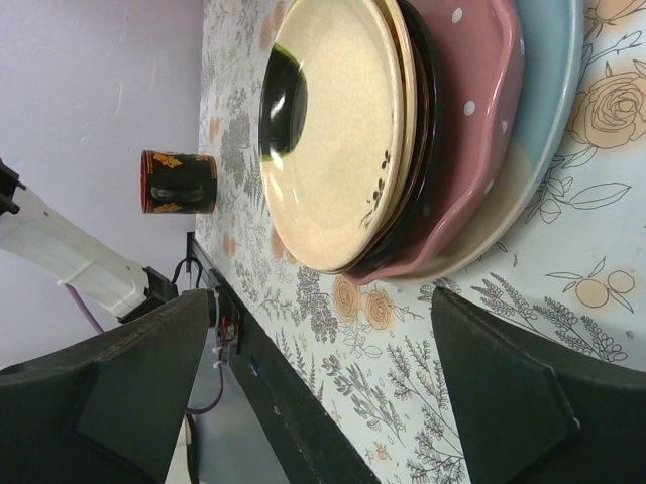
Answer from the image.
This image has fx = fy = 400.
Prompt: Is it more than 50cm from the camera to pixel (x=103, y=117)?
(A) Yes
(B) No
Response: (A) Yes

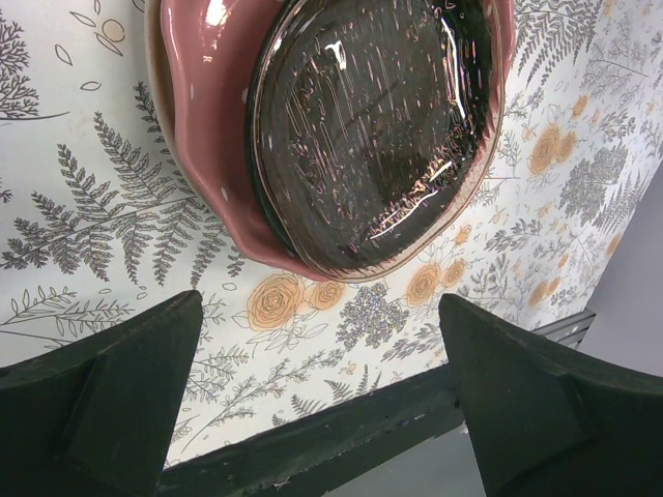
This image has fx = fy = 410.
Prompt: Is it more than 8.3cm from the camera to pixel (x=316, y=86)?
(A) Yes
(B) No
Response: (A) Yes

